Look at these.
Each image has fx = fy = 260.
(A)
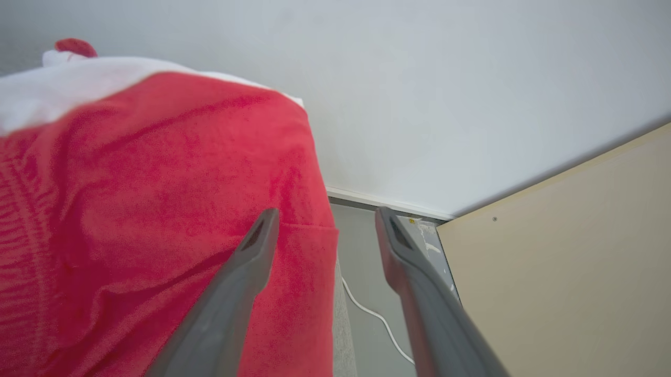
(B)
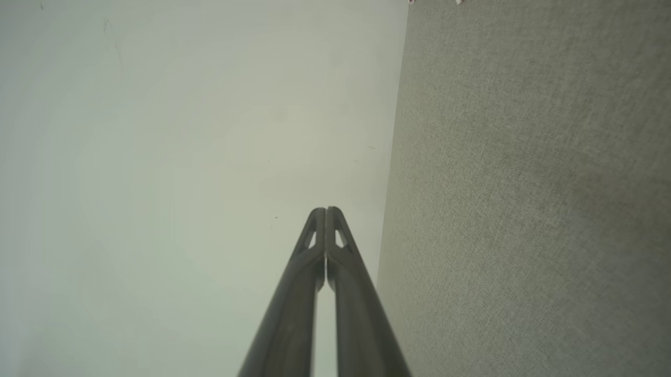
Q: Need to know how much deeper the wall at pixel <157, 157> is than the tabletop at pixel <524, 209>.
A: Around 364 mm deeper.
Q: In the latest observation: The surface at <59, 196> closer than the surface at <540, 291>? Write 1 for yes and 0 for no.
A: 0
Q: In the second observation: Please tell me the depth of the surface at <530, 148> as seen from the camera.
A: Looks like 150 mm.
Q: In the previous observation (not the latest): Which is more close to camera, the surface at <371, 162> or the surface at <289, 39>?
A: The surface at <289, 39> sits closer.
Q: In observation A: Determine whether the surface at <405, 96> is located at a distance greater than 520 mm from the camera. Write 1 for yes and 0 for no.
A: 0
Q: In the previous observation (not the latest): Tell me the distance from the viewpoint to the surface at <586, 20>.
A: Somewhere near 329 mm.
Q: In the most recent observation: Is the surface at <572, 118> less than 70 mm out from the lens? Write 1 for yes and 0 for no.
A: 0
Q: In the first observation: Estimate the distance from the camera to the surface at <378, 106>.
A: Its depth is about 428 mm.
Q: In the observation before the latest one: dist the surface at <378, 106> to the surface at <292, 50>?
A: That's roughly 164 mm.
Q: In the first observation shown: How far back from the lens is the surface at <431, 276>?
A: Maybe 75 mm.
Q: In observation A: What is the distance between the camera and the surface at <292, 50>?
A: Roughly 334 mm from the viewpoint.
